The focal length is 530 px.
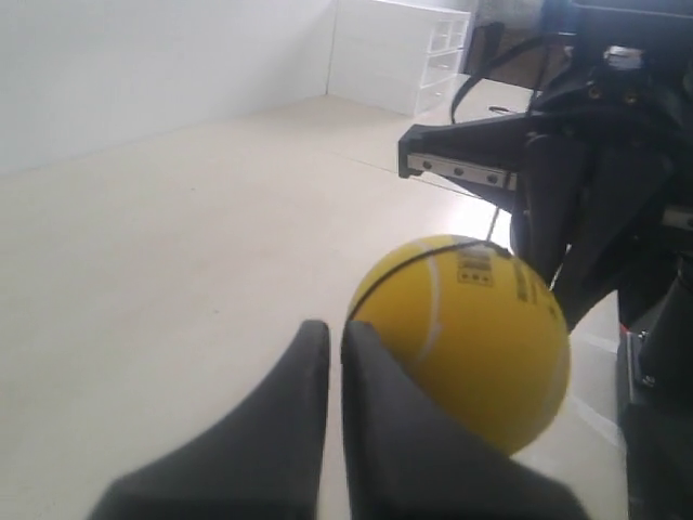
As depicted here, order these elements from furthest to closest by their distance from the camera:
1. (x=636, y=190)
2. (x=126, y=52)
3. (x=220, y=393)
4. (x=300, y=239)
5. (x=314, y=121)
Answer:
(x=314, y=121)
(x=126, y=52)
(x=300, y=239)
(x=220, y=393)
(x=636, y=190)

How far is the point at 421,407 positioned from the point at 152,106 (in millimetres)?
825

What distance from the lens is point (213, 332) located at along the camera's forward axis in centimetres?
45.2

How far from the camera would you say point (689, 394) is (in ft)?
1.400

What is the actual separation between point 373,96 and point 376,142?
276mm

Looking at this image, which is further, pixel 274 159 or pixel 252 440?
pixel 274 159

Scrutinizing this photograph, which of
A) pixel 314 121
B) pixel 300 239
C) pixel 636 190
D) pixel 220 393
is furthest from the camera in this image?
pixel 314 121

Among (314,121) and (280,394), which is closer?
(280,394)

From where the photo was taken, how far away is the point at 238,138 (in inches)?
35.88

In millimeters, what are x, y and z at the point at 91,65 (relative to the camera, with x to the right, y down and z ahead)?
(-326, -219, 694)

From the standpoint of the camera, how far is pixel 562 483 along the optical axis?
37.0 cm

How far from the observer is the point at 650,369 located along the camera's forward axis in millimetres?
446

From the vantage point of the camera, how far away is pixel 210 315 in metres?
0.470

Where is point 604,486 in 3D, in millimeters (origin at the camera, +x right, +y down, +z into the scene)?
(180, 174, 373)

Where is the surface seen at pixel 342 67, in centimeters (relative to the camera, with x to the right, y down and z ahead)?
(-0.4, -39.1, 124.4)

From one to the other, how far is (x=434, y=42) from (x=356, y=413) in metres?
1.176

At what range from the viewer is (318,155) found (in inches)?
35.10

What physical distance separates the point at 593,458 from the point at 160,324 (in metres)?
0.354

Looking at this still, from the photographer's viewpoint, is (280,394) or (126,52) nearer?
(280,394)

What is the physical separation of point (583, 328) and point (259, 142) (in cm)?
58.4

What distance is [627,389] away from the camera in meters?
0.444

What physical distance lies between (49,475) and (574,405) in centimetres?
38.4

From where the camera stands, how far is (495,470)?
2.41 inches
